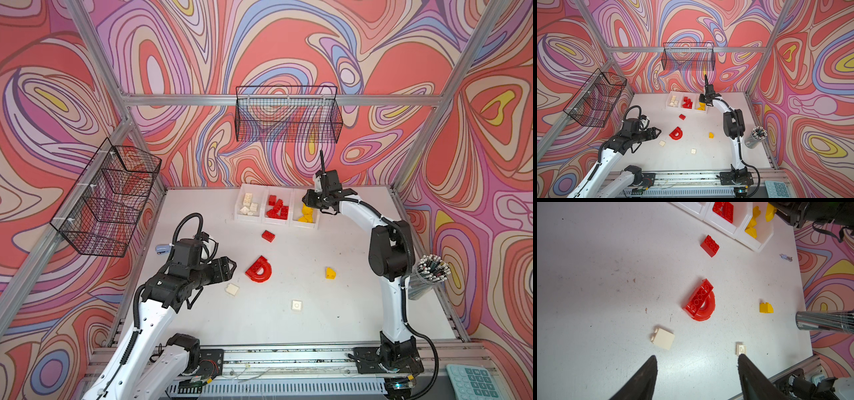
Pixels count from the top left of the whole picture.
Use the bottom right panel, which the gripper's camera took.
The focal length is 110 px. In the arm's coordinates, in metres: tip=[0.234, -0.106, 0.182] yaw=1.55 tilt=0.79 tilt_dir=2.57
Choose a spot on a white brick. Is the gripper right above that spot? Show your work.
White brick: pixel (663, 341)
Going straight down, the gripper lands at: (660, 338)
Offset right in the picture ≈ 0.006 m
Offset up in the picture ≈ -0.006 m
Picture right, in the arm's axes = (cos(yaw), sin(yaw)) = (cos(1.55), sin(1.55)) = (0.021, 1.000)
Picture up, in the arm's axes = (-sin(yaw), cos(yaw)) = (-1.000, 0.021)
Move = offset right * picture right + offset up * picture up = 0.006 * (0.021, 1.000) + (-0.006) * (-1.000, 0.021) = (0.006, 0.006) m
Goal = tip + move = (0.234, -0.106) + (0.006, 0.006) = (0.240, -0.100) m
Length of the move = sqrt(0.006^2 + 0.006^2) = 0.008 m
Lined up (within 0.02 m)? 0.008 < 0.02, so yes
